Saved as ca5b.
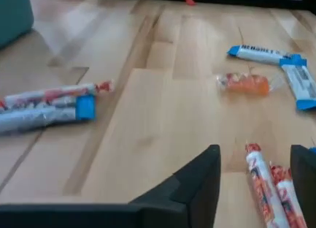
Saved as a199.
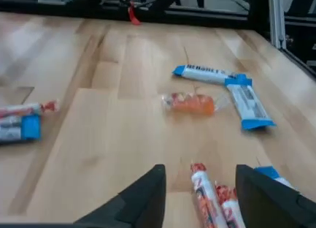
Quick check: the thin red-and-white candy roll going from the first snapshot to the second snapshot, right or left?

left

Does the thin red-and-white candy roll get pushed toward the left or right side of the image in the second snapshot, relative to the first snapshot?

left

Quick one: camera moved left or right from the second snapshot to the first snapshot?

left

